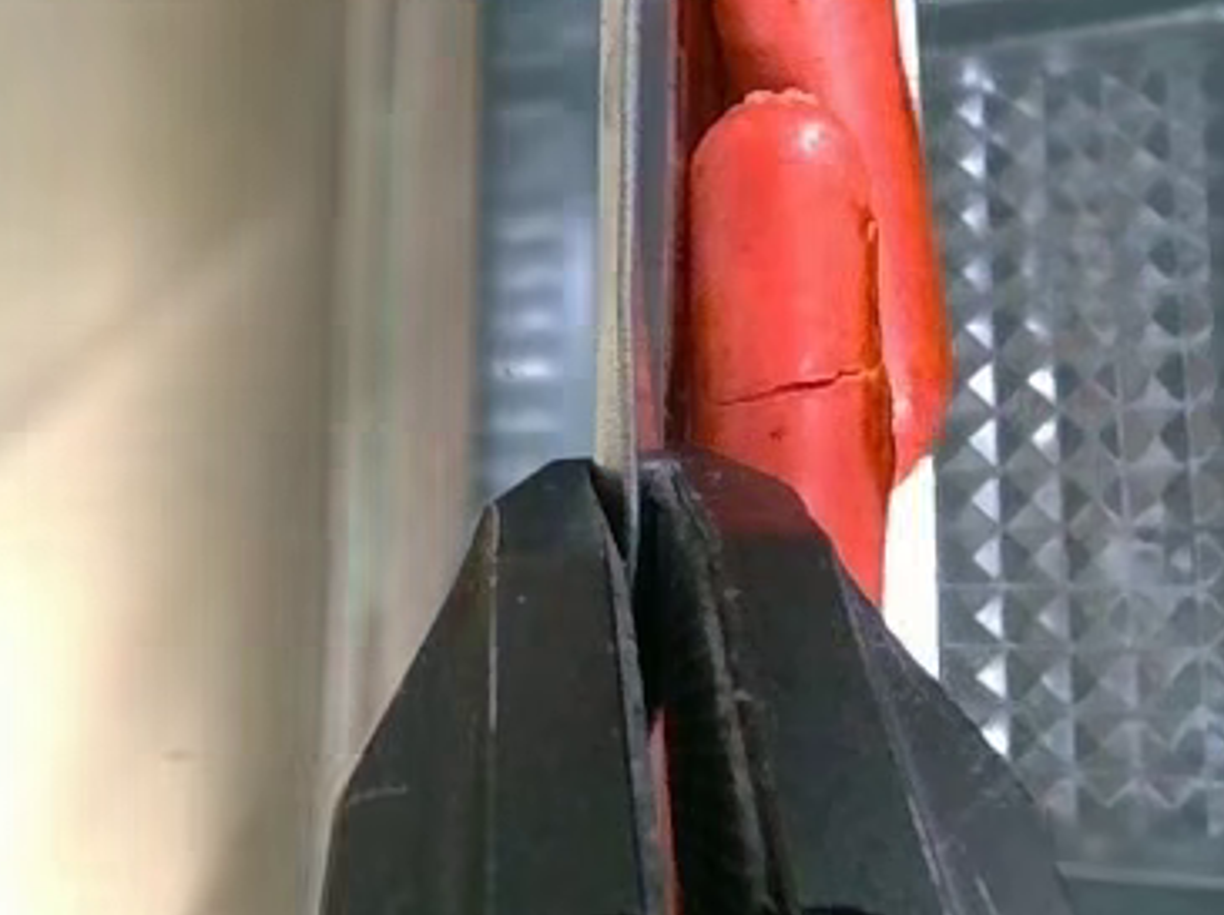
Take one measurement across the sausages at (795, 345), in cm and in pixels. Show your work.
Actual size: about 1.6 cm
Edge pixels: (679, 345), (880, 345)
Apparent size = 880 - 679 = 201 px
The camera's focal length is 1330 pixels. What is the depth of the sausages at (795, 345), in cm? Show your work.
Depth = focal length * actual size / apparent size = 1330 * 1.6 / 201 = 10.6 cm
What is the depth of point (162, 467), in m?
0.21
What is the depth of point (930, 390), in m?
0.12
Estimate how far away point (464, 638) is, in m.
0.07
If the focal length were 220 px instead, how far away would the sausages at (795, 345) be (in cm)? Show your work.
Depth = focal length * actual size / apparent size = 220 * 1.6 / 201 = 1.8 cm
